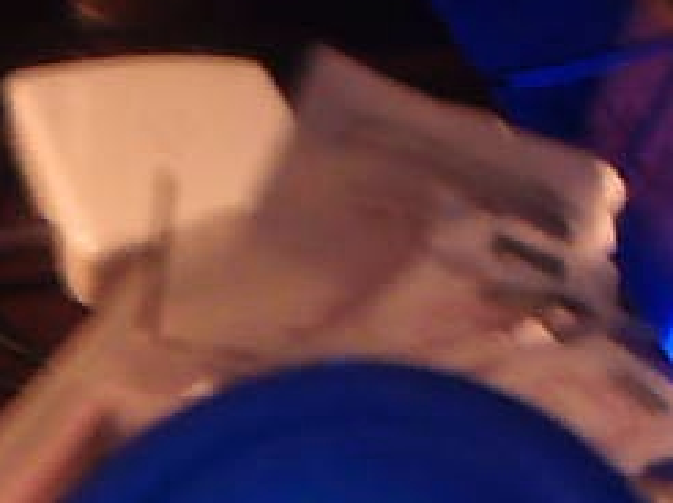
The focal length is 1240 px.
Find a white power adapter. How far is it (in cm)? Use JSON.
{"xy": [113, 124], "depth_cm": 35.4}
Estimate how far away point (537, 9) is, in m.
0.547
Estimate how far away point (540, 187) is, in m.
0.242
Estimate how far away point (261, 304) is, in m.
0.241
